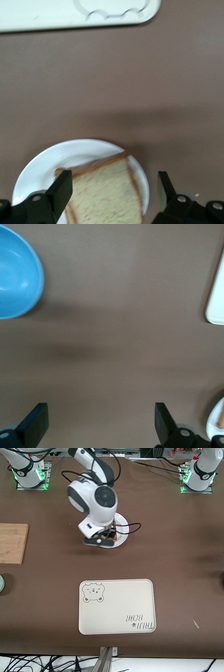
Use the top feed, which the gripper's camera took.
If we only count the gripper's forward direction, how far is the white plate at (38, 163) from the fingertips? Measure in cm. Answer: ~12.3 cm.
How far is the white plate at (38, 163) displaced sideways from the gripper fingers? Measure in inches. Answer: Left: 5.2 in.
